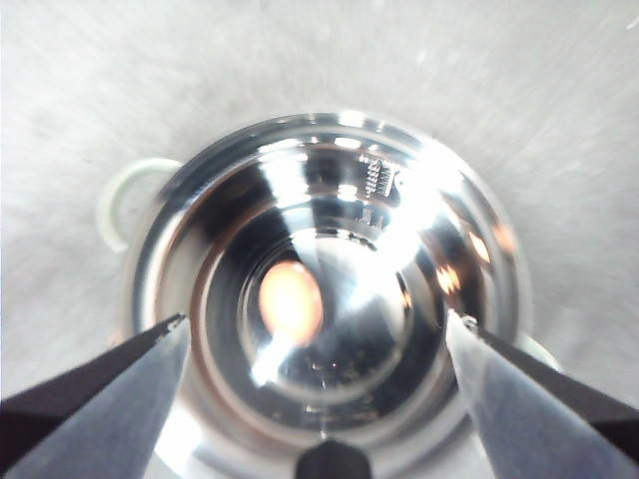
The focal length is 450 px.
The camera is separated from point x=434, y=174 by 0.275 meters.
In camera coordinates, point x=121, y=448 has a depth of 0.082 meters.
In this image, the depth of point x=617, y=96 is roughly 0.433 meters.
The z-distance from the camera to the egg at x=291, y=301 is 0.341 meters.
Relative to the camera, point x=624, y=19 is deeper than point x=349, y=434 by 0.155 meters.
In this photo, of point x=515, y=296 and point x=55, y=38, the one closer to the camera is point x=515, y=296.
